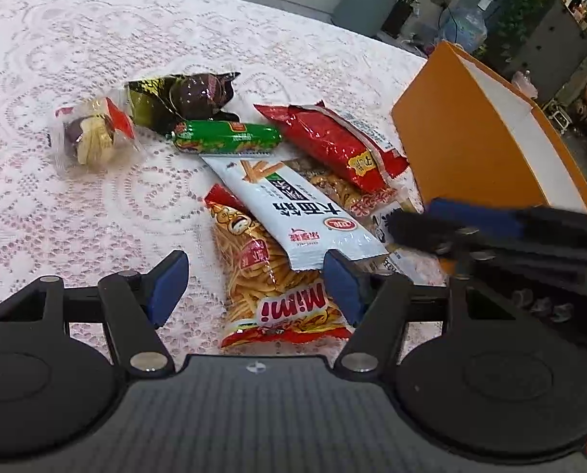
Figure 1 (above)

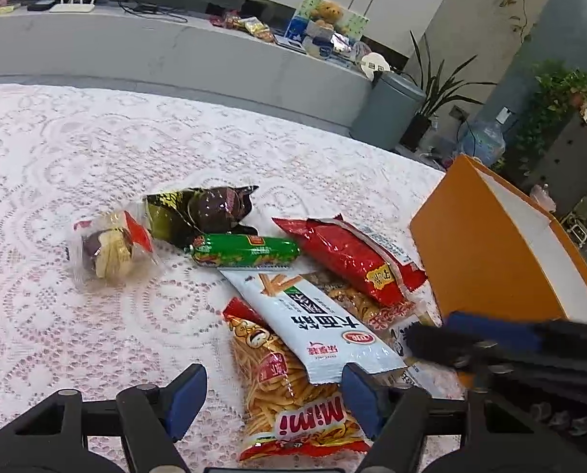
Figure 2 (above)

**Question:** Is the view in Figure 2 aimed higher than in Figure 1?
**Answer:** Yes.

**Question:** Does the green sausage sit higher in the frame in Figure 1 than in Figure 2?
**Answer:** Yes.

